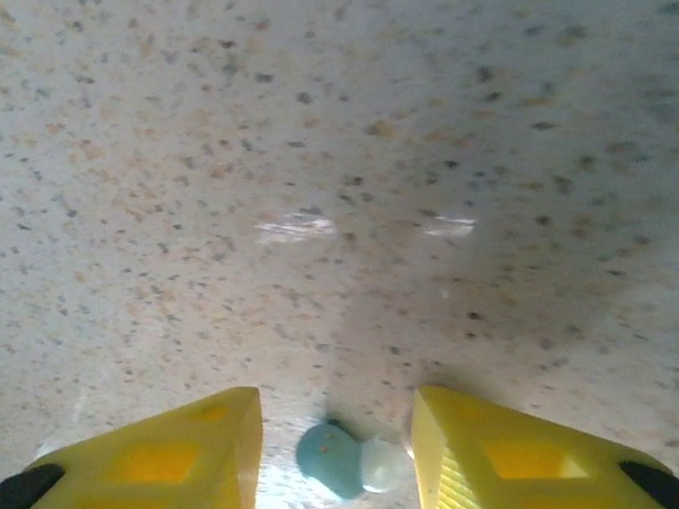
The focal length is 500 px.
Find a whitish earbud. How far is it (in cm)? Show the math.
Pixel: (385, 464)
Edges: (374, 493), (386, 442)
Apparent size = sqrt((386 - 374)**2 + (493 - 442)**2) = 52 px
Real size ~ 1.3 cm
Distance = focal length * real size / apparent size = 500 * 1.3 / 52 = 12.5 cm
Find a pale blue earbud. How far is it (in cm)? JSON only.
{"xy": [327, 457], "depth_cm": 12.7}
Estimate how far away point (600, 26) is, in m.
0.065
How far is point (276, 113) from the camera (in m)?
0.089
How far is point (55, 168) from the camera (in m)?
0.116
